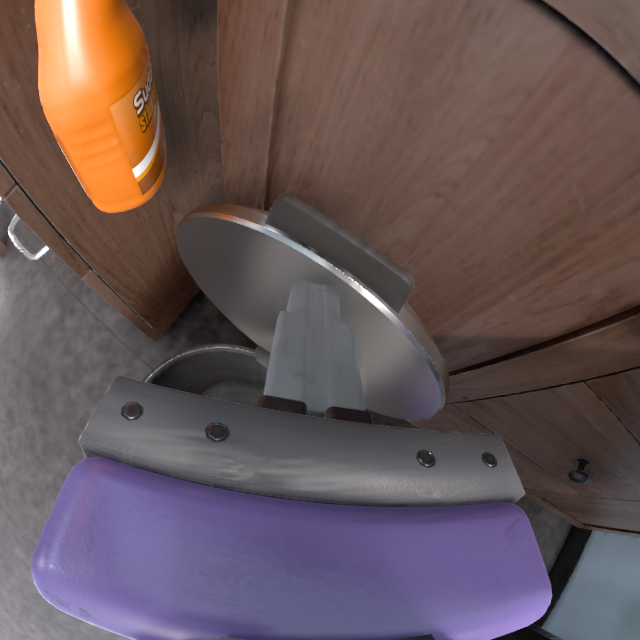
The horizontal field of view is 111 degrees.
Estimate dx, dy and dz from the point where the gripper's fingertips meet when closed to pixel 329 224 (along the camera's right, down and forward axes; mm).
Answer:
(9, -33, -25)

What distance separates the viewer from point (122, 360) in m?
0.659

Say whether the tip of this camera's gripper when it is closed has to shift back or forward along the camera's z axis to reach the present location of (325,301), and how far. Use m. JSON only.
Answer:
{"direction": "back", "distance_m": 0.021}

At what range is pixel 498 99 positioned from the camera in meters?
0.120

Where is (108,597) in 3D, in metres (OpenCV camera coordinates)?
(-0.029, 0.038, 0.027)

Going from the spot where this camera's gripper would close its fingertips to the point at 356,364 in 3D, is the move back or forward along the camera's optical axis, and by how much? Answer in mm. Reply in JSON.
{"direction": "back", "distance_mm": 51}

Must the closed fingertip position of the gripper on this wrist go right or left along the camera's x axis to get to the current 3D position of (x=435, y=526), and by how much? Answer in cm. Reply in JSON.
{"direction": "right", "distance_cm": 2.6}

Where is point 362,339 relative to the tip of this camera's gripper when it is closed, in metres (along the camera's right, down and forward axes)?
(0.029, 0.016, 0.036)

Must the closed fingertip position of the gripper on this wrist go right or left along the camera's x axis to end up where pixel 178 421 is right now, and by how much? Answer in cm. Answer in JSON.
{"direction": "left", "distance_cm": 2.2}

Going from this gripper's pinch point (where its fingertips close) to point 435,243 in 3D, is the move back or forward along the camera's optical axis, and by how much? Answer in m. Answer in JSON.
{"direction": "forward", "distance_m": 0.081}

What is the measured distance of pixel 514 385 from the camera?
306 mm

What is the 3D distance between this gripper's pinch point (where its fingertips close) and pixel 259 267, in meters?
0.054

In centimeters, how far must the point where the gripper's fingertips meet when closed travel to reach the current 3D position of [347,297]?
2.0

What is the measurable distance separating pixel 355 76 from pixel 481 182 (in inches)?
3.81

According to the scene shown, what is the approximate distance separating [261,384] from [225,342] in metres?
0.136

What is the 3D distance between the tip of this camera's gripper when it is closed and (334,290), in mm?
17

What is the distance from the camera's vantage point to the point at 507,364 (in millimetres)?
286

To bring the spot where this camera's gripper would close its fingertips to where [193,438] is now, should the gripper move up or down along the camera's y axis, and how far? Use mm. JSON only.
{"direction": "down", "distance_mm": 27}

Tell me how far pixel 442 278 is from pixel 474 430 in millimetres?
346

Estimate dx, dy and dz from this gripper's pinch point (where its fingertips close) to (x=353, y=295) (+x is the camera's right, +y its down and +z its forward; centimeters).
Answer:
(2.0, -0.7, 0.0)
